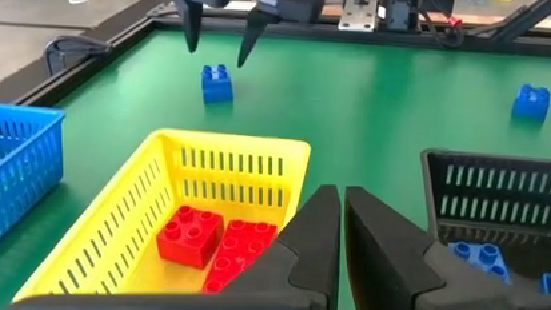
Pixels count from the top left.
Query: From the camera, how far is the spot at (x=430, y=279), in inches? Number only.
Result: 2.4
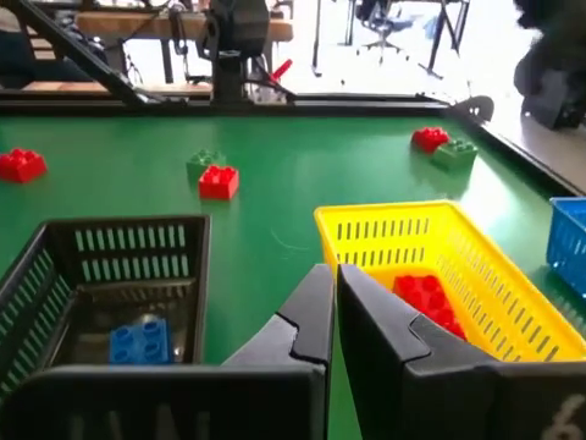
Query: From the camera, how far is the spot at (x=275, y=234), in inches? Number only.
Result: 14.1
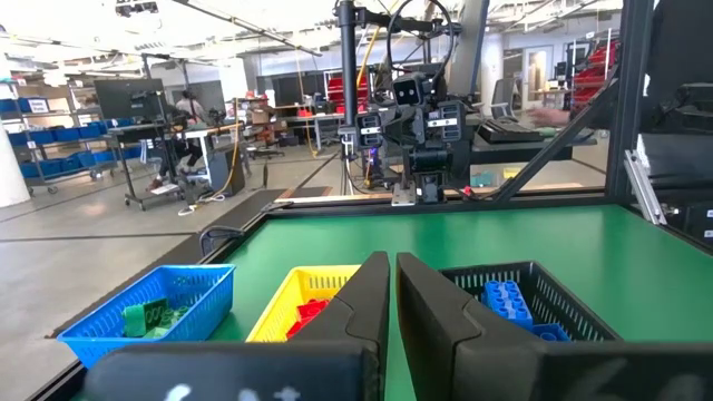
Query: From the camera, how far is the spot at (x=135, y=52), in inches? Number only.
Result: 161.1
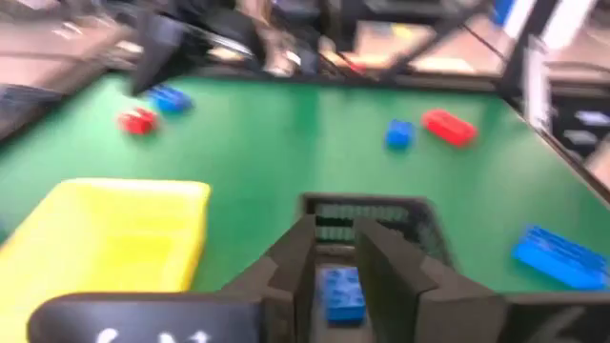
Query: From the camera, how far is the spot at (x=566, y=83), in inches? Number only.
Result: 22.2
